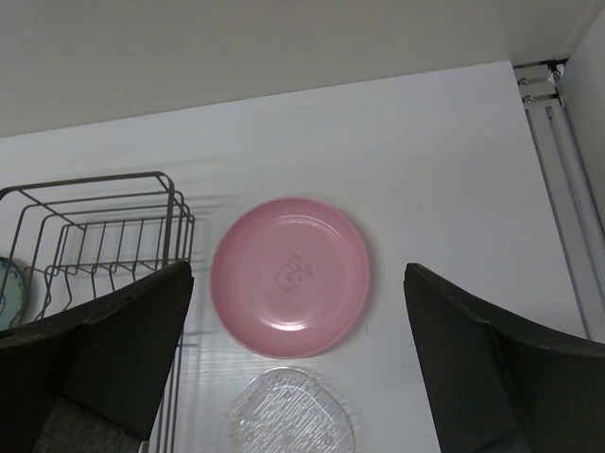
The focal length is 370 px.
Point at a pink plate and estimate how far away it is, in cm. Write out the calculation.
Position in the image: (290, 276)
Endpoints: (290, 198), (290, 357)
Size in the image = 357 − 198 = 159 px
True size ≈ 19.8 cm
Depth = focal length × true size / size in the image = 370 × 19.8 / 159 = 46.1 cm
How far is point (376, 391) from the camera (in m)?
0.415
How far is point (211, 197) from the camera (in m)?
0.534
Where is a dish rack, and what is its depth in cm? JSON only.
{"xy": [91, 235], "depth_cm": 54.9}
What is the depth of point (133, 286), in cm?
11.1
